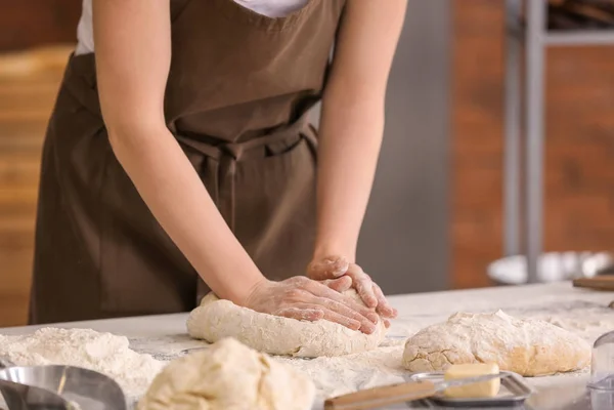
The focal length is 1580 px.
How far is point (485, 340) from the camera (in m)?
1.853
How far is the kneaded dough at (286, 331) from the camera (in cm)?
195.6
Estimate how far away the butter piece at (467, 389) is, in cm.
167.9
